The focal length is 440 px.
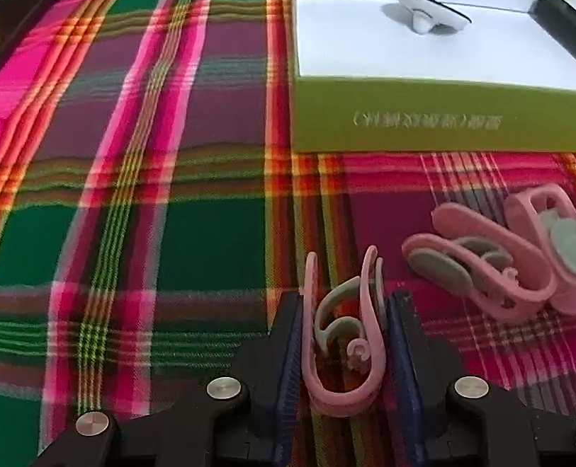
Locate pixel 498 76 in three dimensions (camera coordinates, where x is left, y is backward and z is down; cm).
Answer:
(-10.9, -19.9, -8.2)

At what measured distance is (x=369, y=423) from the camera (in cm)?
11.2

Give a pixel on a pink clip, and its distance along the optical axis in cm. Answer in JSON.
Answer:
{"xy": [346, 349], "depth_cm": 12.4}

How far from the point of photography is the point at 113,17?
0.816 feet

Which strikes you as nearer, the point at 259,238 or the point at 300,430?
the point at 300,430

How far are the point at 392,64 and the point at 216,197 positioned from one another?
0.115m

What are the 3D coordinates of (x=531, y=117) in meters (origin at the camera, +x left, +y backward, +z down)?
(-0.095, -0.149, -0.045)

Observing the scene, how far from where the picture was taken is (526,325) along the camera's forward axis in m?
0.124

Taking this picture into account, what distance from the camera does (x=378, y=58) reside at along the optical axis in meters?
0.207

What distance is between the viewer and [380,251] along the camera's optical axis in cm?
14.3

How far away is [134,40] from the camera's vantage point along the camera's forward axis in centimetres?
22.9

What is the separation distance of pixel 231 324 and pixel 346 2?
211mm

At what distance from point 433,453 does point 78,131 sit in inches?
7.51

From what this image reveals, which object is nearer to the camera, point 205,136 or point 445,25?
point 205,136

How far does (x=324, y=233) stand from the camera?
0.488ft

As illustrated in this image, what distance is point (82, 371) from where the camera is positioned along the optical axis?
122mm

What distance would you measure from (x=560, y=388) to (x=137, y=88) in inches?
8.63

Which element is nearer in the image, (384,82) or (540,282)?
(540,282)
